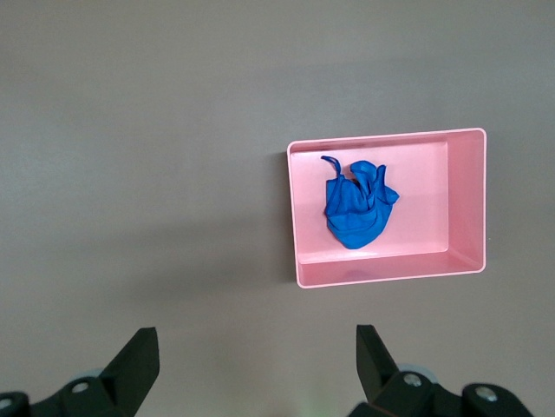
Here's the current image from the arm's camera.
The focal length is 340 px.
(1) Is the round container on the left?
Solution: It's rectangular, and on the right.
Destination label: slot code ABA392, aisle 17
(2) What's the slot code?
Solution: The slot code is ABA392.
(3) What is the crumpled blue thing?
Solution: It is a bunched-up piece of blue fabric with a thin strap-like end.
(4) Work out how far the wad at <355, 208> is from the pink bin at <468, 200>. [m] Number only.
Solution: 0.196
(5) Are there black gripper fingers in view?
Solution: Yes, two black gripper fingers show at the bottom edge.
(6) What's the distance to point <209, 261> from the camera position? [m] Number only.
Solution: 0.650
